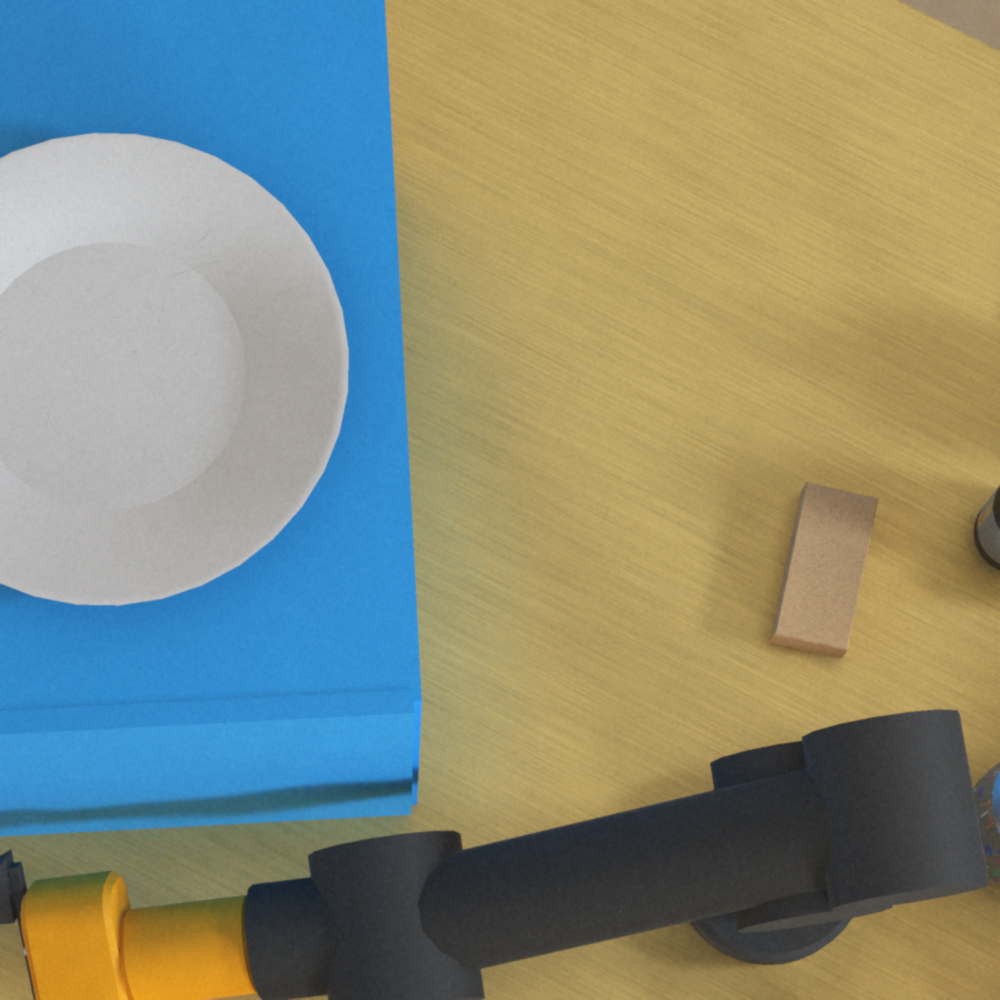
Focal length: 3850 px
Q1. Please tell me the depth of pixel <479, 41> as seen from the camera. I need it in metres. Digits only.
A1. 2.14

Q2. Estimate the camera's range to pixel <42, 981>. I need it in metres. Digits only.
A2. 1.91

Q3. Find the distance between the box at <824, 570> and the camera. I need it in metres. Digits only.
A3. 2.06

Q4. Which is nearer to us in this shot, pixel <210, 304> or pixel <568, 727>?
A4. pixel <210, 304>

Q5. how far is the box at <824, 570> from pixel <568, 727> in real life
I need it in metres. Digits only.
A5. 0.16

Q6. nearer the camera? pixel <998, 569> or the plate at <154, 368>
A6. plate at <154, 368>

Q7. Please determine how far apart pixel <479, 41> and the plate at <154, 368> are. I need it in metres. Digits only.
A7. 0.51

